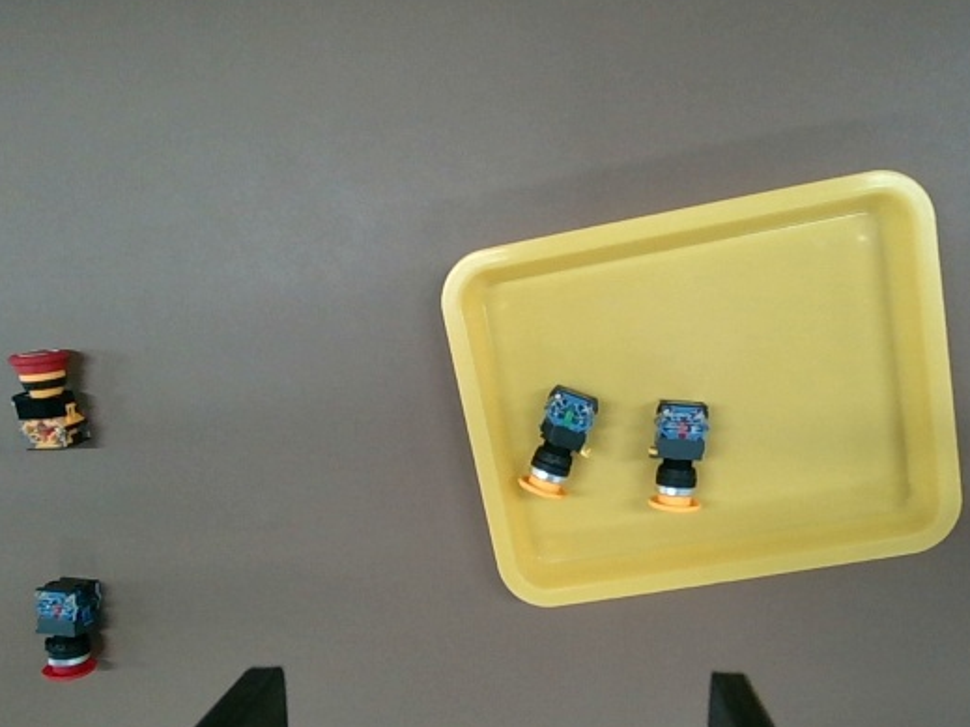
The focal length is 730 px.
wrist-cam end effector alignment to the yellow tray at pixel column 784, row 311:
7.0 inches to the right, then 4.0 inches up
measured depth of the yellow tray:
20.2 inches
